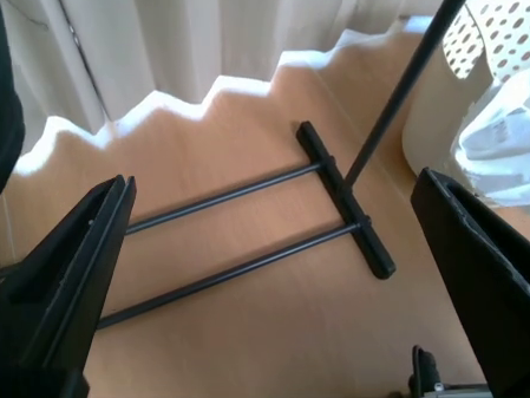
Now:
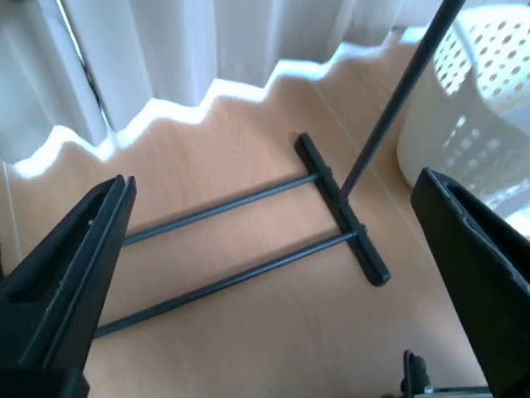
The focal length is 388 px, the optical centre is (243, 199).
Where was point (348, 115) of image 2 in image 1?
[352, 103]
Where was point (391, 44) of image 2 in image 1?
[396, 30]
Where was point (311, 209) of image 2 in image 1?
[313, 199]
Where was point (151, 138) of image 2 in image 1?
[149, 127]
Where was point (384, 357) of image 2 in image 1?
[389, 351]
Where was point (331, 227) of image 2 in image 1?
[334, 218]
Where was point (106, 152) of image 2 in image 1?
[103, 140]
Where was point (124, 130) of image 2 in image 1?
[122, 119]
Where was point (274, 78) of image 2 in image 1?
[278, 69]
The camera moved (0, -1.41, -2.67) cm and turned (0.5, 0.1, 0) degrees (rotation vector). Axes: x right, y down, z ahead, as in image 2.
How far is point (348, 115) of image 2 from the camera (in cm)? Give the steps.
Match in image 1: (352, 103)
Lens distortion: small
Corrected for the turn = (352, 103) rotated by (-0.5, -0.1, 0) degrees = (351, 107)
Disparity in y = 107 - 115 = -8 px, too small to triangulate
Depth by eye ≈ 105.2 cm
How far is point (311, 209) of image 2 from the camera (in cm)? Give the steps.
Match in image 1: (313, 199)
Lens distortion: small
Corrected for the turn = (313, 199) rotated by (-0.5, -0.1, 0) degrees = (312, 202)
Disparity in y = 202 - 209 = -7 px, too small to triangulate
Depth by eye ≈ 90.3 cm
